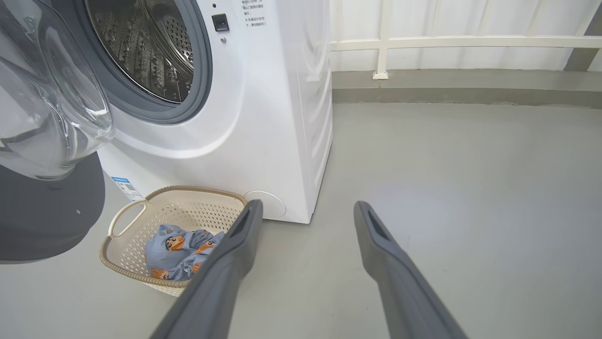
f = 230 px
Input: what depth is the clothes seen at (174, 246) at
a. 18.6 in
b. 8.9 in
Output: a.
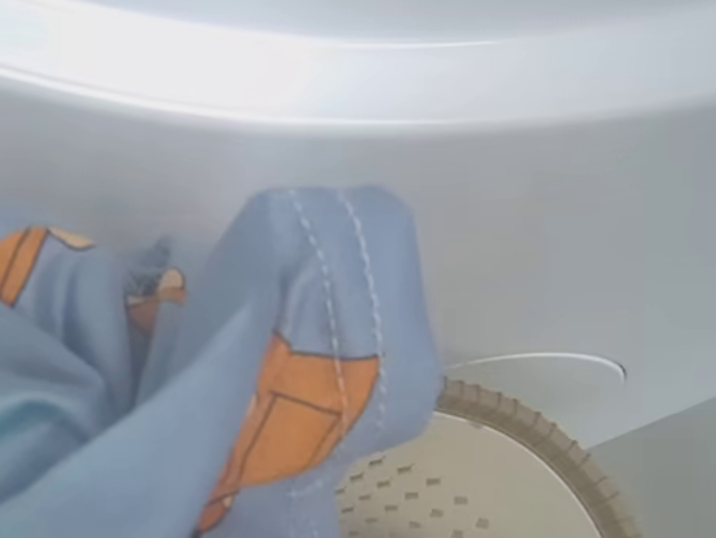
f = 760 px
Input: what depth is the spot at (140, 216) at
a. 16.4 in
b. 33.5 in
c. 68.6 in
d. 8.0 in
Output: d.
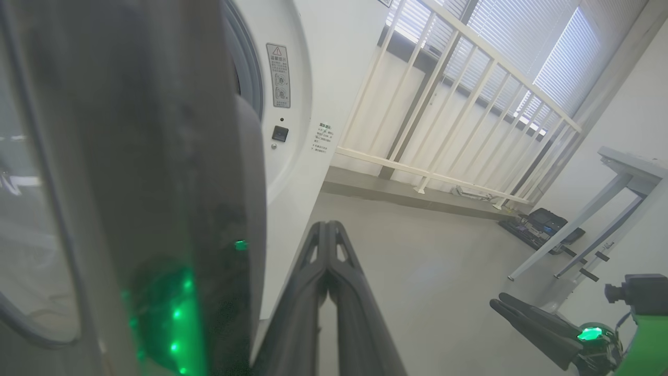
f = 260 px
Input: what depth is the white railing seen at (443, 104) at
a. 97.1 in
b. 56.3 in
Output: b.
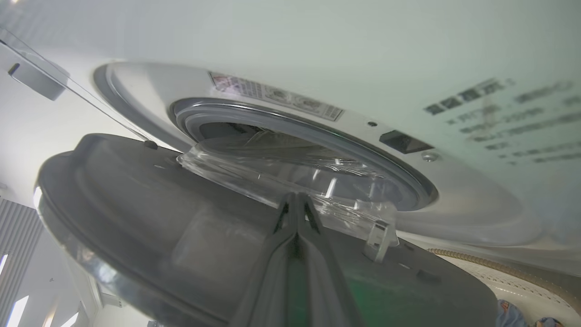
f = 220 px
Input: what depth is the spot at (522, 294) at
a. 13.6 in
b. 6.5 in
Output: a.
